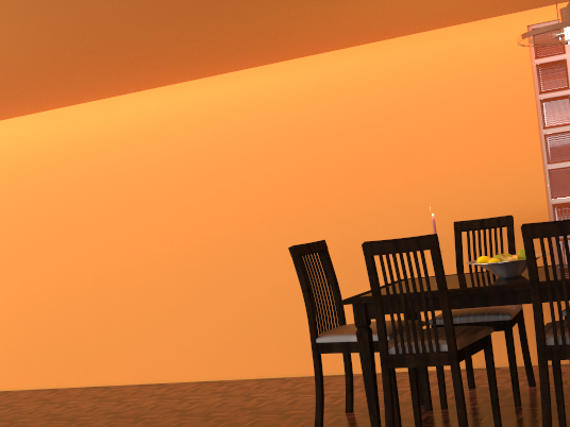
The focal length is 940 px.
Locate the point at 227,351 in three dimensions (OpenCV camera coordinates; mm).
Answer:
(-345, 823, 5605)

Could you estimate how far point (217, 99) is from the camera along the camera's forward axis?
554 centimetres

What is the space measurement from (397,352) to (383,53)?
2.15 meters

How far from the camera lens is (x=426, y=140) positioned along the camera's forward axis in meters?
4.99

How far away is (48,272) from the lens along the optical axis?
6.17m

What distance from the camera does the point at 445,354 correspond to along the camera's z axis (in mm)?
3326

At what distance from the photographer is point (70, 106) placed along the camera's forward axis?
19.7 ft

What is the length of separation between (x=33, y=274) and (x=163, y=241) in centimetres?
105

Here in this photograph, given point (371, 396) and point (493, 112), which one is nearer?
point (371, 396)

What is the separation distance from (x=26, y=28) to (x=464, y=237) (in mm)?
2511

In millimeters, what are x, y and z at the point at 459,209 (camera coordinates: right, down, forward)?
(918, -19, 4927)

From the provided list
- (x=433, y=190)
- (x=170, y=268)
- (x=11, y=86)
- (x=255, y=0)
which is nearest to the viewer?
(x=255, y=0)

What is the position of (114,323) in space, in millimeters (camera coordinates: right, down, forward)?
(-1077, 697, 5962)

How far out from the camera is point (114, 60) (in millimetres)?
4251

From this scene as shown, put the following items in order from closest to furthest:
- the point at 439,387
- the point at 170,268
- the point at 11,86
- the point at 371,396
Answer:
the point at 371,396 < the point at 439,387 < the point at 11,86 < the point at 170,268

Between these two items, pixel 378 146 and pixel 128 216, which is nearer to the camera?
pixel 378 146

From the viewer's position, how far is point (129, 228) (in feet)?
19.2

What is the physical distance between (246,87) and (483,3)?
5.84 ft

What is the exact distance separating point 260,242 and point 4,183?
1921 millimetres

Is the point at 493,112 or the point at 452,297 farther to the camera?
the point at 493,112

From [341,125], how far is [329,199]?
41cm

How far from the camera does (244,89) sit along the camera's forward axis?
545 cm

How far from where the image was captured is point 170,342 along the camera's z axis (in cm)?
578
